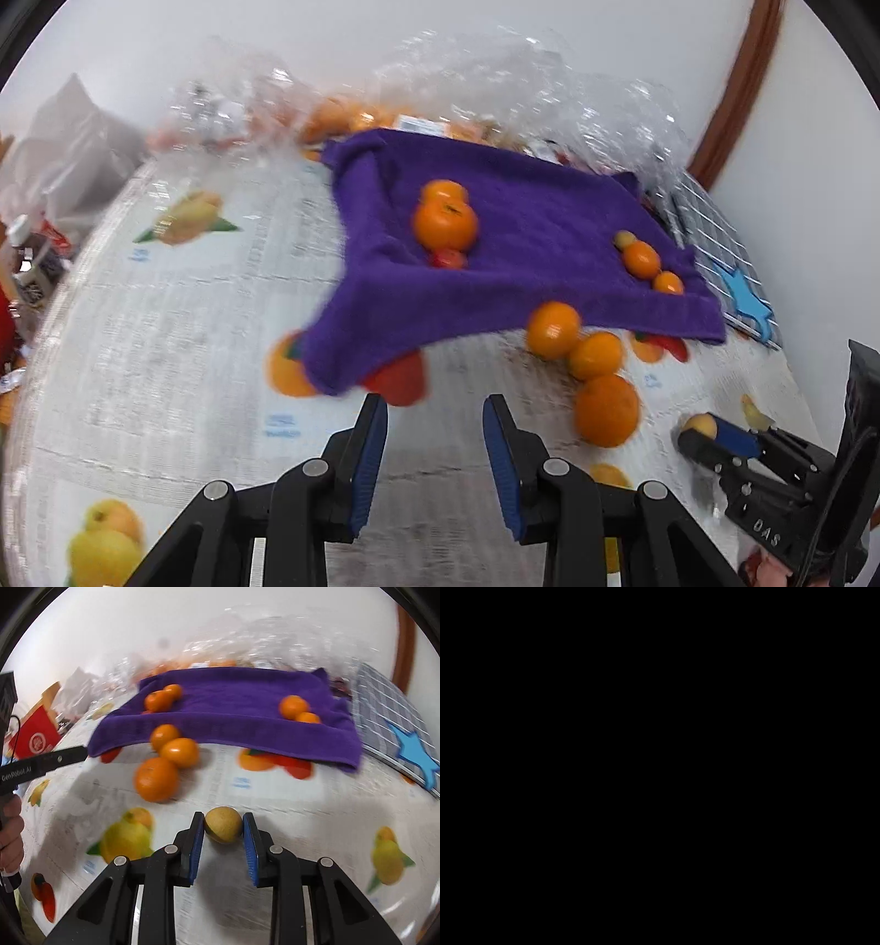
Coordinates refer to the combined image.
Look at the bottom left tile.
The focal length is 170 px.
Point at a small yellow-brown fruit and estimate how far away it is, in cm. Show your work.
Pixel: (223, 825)
Endpoints: (223, 806), (223, 843)
Size in pixels = 843 - 806 = 37 px
Real size ~ 2.4 cm
Distance = focal length * real size / size in pixels = 170 * 2.4 / 37 = 11.0 cm
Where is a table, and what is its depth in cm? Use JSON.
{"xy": [316, 807], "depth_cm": 13.5}
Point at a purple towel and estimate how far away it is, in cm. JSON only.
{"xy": [234, 708], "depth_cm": 24.2}
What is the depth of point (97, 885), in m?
0.042
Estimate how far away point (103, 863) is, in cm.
10.5
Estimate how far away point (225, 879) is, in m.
0.103
